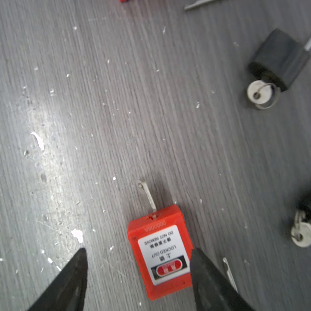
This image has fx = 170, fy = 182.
L/R offset from the gripper to the white label at (x=161, y=256): Right 1.5cm
gripper advance to level with the white label at (x=161, y=256): 1.3cm
TCP to the thin metal key at (x=147, y=195) along tool axis: 4.6cm
fingertip-to-thin metal key at (x=147, y=195) lateral offset: Right 0.7cm
up-down alignment to the thin metal key at (x=147, y=195), tool frame: Up 0.2cm
